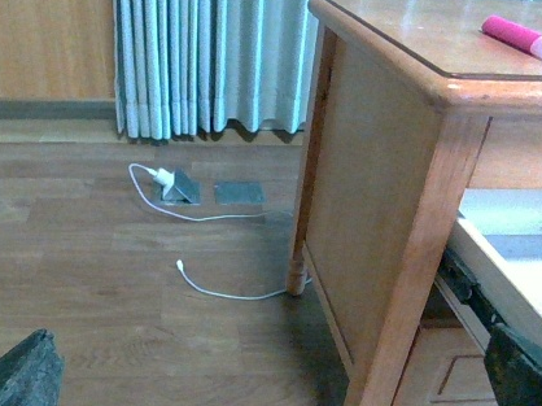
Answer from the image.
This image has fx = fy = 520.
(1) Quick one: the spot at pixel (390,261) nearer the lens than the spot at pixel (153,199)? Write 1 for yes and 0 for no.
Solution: 1
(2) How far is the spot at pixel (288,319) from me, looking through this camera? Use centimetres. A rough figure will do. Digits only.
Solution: 92
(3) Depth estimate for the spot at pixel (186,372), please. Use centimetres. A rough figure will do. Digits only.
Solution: 79
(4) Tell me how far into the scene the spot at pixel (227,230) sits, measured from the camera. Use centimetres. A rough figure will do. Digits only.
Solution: 117
